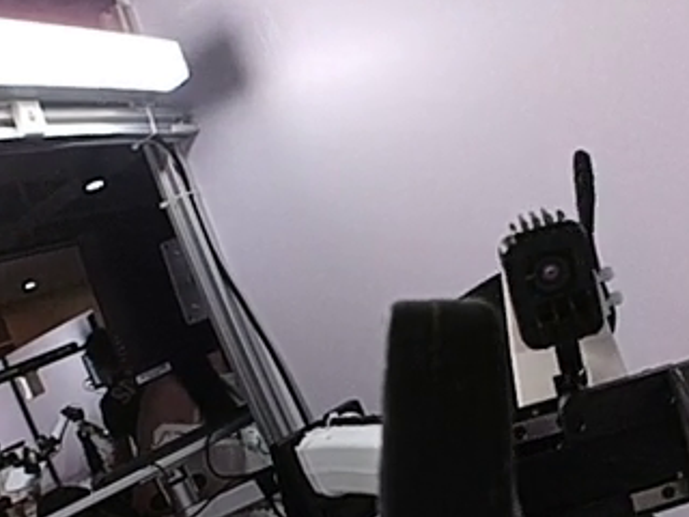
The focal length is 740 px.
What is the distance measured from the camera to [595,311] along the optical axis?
28.7 cm

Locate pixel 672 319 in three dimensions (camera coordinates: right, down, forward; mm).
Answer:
(307, 56, 639)

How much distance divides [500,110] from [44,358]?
3701 mm

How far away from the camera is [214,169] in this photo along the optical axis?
813 mm

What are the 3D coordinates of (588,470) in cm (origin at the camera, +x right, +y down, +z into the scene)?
(10.2, 9.0, 29.0)

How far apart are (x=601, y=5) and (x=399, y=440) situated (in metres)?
0.654

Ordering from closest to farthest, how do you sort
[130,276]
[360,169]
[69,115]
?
[69,115]
[360,169]
[130,276]

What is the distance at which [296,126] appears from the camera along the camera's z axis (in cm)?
76.5

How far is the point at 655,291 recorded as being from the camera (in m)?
0.642

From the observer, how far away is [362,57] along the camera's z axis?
2.377 feet

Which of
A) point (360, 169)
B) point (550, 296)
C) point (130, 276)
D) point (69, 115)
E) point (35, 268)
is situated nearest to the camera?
point (550, 296)

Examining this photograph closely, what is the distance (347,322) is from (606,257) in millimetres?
276

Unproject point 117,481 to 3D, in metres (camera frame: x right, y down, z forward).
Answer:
(-0.276, 0.259, 0.822)

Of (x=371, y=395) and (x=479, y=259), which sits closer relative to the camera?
(x=479, y=259)

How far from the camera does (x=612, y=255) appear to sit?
2.147ft

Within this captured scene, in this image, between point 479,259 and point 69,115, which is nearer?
point 69,115

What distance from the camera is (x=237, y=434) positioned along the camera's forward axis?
2.960ft

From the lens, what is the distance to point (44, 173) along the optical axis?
4848 millimetres

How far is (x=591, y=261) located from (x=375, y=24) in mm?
496

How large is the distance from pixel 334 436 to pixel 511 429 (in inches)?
21.77

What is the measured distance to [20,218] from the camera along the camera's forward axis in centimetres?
482.2

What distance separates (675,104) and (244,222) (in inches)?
18.26

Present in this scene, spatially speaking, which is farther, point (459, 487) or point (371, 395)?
point (371, 395)
